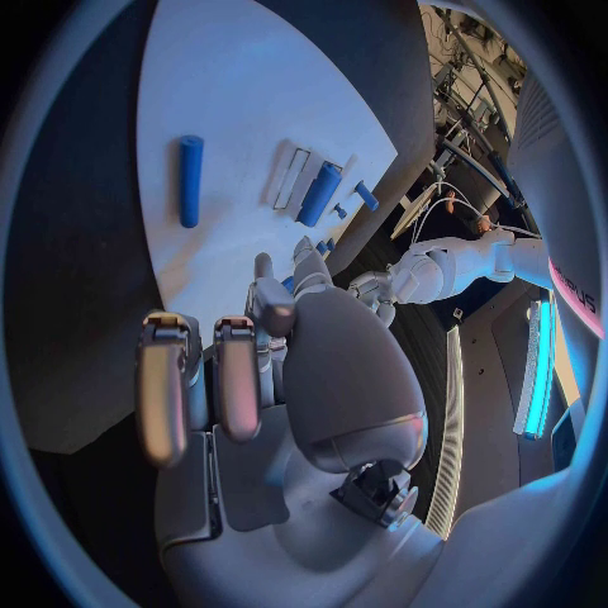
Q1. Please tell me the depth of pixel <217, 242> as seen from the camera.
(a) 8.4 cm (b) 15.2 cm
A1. (b)

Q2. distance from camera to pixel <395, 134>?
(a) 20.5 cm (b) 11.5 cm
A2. (a)

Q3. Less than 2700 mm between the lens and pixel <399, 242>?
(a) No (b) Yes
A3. (b)

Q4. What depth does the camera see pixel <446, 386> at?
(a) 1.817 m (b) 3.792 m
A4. (a)

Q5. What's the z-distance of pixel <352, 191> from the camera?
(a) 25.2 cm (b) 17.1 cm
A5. (a)

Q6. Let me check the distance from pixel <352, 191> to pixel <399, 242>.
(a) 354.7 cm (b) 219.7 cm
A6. (b)

